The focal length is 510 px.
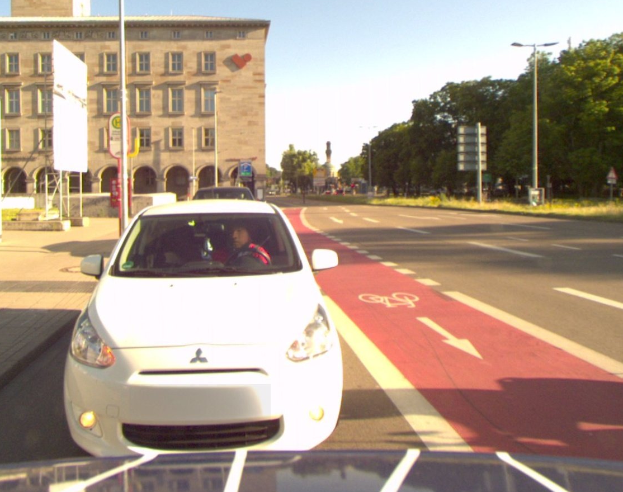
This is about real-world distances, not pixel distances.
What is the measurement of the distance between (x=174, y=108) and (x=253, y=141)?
38.9ft

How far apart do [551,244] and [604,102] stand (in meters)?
45.4

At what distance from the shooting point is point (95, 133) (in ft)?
170

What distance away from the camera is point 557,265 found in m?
10.9

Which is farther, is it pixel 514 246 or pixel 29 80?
pixel 29 80

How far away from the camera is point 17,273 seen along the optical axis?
9215 mm

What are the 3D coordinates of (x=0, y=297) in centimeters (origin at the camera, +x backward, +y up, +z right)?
(-718, -78, -471)

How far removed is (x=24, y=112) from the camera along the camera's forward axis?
50.4 m

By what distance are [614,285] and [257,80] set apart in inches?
1974

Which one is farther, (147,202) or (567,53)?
(567,53)

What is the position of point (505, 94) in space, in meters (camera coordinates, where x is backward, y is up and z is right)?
(-74.61, 21.62, 26.61)

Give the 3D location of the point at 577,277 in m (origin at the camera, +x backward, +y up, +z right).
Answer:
(-9.71, -0.47, 4.49)

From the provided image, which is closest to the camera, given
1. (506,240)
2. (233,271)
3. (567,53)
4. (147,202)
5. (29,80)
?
(233,271)

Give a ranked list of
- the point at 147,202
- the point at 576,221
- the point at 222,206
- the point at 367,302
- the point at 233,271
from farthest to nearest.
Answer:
1. the point at 147,202
2. the point at 576,221
3. the point at 222,206
4. the point at 367,302
5. the point at 233,271

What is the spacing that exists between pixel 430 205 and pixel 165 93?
32373 millimetres

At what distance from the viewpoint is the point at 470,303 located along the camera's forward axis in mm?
7591

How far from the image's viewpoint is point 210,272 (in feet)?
14.3

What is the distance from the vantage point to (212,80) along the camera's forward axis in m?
53.1

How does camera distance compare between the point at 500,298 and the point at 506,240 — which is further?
the point at 506,240

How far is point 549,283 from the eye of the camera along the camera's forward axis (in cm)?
907

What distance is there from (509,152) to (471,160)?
27119 mm

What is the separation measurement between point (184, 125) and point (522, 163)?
36.1 metres

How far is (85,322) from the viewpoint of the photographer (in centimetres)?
297
